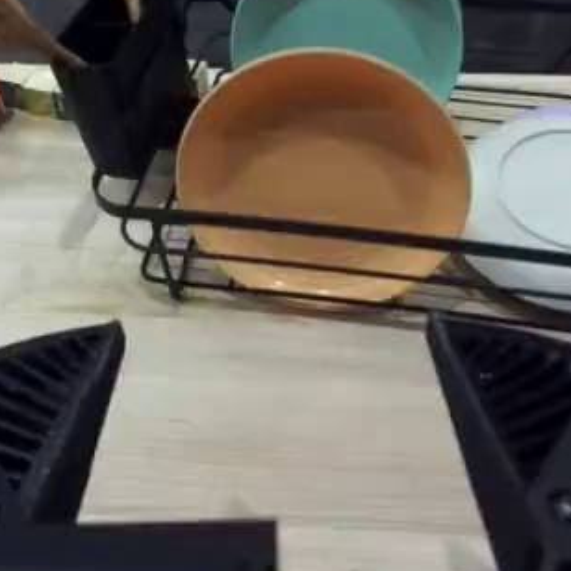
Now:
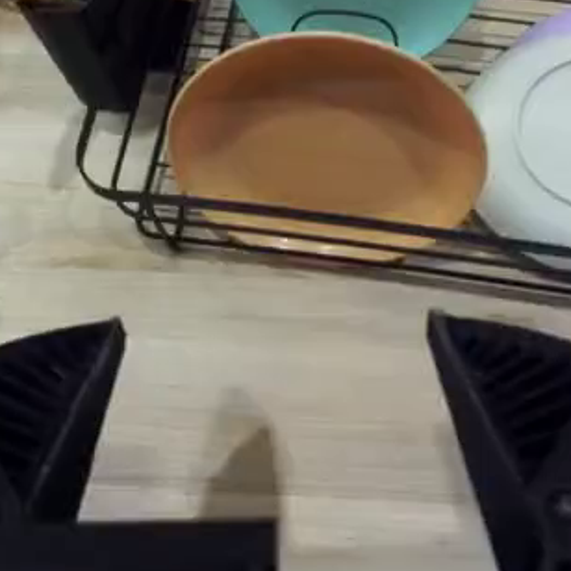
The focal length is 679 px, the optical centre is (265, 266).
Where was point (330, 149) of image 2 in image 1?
[327, 183]
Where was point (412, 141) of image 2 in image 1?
[401, 171]
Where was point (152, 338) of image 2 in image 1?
[152, 375]
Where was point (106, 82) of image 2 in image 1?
[121, 144]
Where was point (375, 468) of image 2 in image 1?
[380, 498]
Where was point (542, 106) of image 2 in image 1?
[518, 166]
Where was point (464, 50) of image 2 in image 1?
hidden
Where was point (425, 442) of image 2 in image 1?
[431, 473]
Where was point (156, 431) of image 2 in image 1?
[150, 461]
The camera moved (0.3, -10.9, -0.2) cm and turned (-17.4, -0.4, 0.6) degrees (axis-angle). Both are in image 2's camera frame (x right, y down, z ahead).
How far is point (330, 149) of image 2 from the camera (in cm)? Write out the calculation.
Match in image 1: (327, 183)
Lens distortion: small
Corrected for the turn = (327, 183) rotated by (17.4, 0.4, -0.6) degrees = (336, -42)
Parallax in y = -42 - 149 = -191 px
Pixels from centre = -42 - 266 = -308 px
Depth = (focal length · move down - pixels from centre · move ahead) / parallax = (679 · (-10.9) - (-308) · (-0.2)) / (-191) = (-7401.1 - 61.6) / (-191) = -7462.7 / (-191) = 39.1 cm
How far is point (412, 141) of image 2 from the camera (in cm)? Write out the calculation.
Match in image 1: (401, 171)
Lens distortion: small
Corrected for the turn = (401, 171) rotated by (17.4, 0.4, -0.6) degrees = (417, -58)
Parallax in y = -58 - 141 = -199 px
Pixels from centre = -58 - 266 = -324 px
Depth = (focal length · move down - pixels from centre · move ahead) / parallax = (679 · (-10.9) - (-324) · (-0.2)) / (-199) = (-7401.1 - 64.8) / (-199) = -7465.9 / (-199) = 37.5 cm
